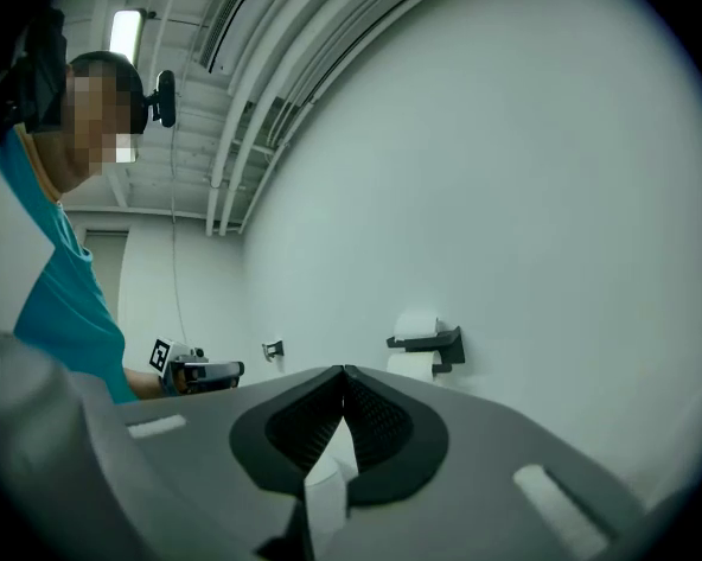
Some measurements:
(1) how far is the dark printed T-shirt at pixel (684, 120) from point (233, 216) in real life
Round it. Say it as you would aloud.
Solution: no dark printed T-shirt in this image
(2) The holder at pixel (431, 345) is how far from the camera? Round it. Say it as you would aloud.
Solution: thirty-eight centimetres
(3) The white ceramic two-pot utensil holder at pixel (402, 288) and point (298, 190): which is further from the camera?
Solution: not in frame
